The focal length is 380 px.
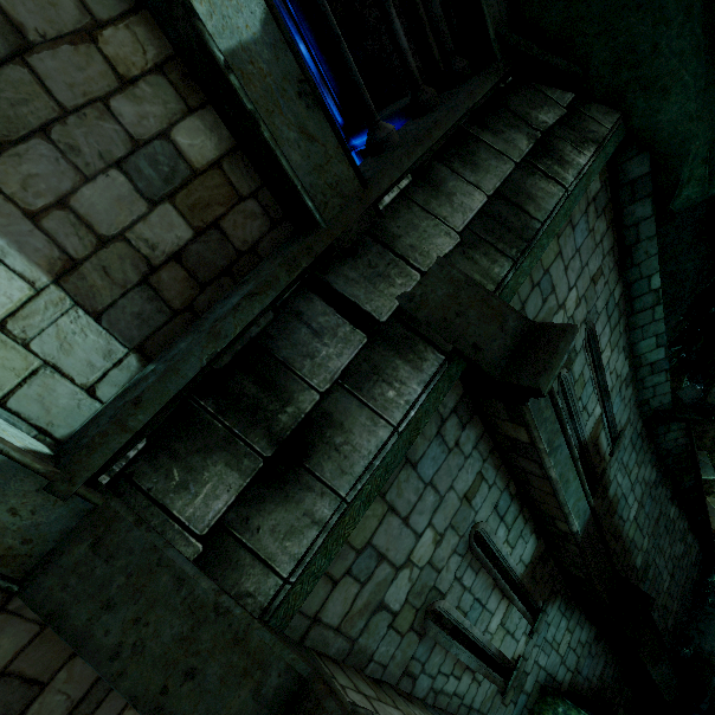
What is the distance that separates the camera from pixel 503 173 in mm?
3993

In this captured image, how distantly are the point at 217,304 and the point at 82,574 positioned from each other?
6.52ft

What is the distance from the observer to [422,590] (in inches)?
150

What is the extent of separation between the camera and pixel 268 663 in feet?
7.39

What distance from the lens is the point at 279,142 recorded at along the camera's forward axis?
9.35 feet

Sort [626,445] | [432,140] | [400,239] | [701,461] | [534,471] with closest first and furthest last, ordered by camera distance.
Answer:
1. [400,239]
2. [432,140]
3. [534,471]
4. [626,445]
5. [701,461]

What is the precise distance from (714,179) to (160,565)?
768 centimetres

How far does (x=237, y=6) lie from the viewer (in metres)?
2.54

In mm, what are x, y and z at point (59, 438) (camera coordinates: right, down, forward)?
(-2041, 556, 2593)

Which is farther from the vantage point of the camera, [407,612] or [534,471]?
[534,471]

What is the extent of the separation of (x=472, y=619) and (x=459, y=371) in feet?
11.0

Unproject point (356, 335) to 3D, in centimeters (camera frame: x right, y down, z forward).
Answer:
(0, -18, 309)

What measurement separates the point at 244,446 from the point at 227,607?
3.20 ft

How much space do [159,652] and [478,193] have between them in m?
4.45

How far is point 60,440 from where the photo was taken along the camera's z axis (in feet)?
8.53

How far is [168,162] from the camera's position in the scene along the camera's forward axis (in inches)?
110

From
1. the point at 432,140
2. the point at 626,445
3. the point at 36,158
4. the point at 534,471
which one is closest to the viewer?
the point at 36,158

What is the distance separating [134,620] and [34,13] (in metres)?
3.63

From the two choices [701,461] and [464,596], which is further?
[701,461]

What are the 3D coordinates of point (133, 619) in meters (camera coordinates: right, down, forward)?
(-1.33, 1.55, 2.23)

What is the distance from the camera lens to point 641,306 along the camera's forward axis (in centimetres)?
646

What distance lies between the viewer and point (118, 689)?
6.94 ft

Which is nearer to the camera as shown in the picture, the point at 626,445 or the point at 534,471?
the point at 534,471
